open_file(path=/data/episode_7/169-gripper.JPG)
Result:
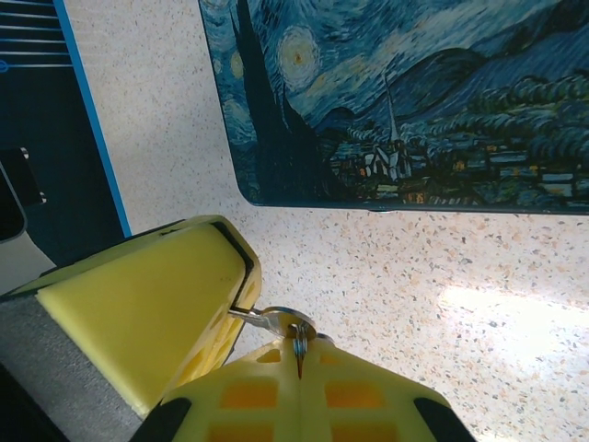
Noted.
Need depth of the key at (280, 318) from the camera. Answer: 100 mm
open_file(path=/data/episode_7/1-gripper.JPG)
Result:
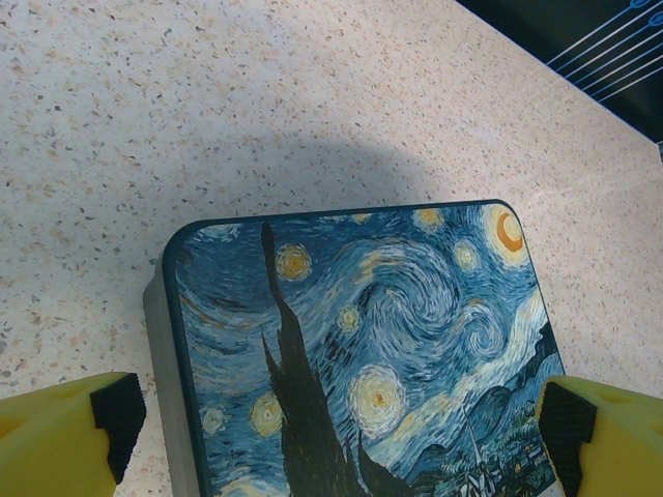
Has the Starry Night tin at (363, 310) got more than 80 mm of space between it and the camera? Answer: yes
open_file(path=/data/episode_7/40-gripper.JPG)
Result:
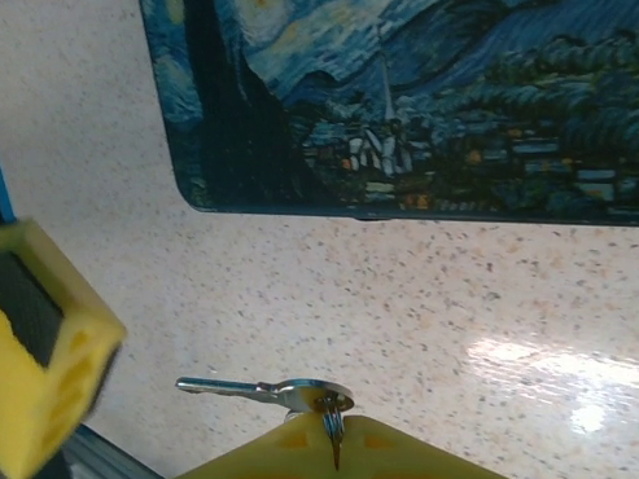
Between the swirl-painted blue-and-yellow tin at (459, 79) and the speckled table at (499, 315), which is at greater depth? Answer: the speckled table
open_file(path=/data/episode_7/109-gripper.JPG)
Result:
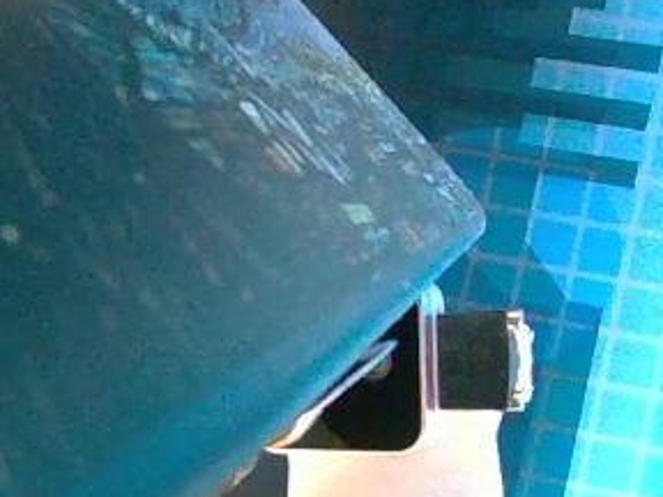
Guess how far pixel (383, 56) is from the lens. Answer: 722 mm
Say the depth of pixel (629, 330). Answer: 674 mm
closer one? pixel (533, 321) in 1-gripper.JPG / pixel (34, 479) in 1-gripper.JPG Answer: pixel (34, 479) in 1-gripper.JPG
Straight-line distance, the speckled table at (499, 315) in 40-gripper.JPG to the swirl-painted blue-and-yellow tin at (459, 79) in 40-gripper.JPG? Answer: 118 mm
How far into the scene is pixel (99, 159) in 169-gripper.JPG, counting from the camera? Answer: 634 mm
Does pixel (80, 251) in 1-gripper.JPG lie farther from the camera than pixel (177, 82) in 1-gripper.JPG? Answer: no
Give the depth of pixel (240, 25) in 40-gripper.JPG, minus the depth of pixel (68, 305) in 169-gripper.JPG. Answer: 77 mm
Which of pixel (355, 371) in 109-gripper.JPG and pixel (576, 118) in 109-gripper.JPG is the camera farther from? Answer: pixel (576, 118) in 109-gripper.JPG
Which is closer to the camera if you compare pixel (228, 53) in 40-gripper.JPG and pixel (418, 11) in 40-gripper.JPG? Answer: pixel (418, 11) in 40-gripper.JPG
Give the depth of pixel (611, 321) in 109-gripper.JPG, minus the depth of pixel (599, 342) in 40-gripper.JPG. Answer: 502 mm
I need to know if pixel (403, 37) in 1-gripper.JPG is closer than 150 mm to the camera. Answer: no
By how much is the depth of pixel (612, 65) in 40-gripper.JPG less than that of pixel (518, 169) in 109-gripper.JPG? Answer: 612 mm
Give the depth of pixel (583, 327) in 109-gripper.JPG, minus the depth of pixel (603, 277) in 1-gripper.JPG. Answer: 290 mm
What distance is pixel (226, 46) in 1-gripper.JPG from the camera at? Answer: 232 mm
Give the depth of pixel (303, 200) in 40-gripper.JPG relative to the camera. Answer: 148 mm
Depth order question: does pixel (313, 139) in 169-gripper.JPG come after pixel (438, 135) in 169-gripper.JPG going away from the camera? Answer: yes
